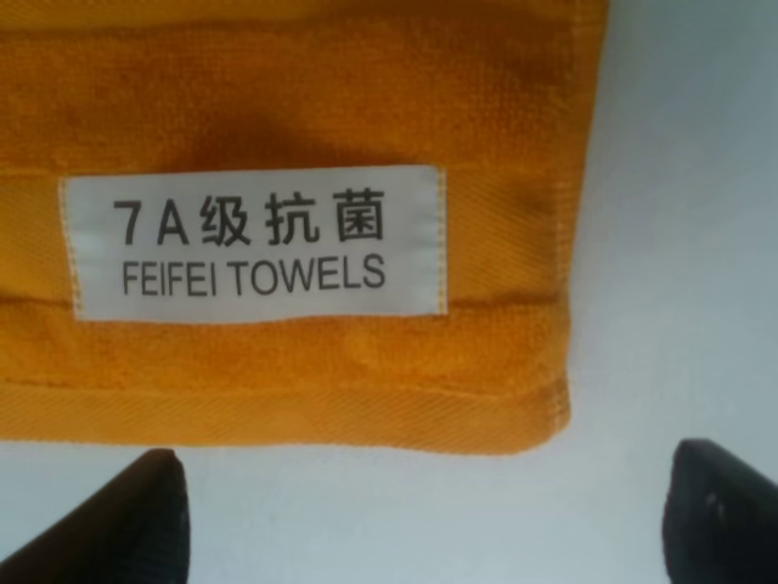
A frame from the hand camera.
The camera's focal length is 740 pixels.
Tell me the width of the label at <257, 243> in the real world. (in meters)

About 0.030 m

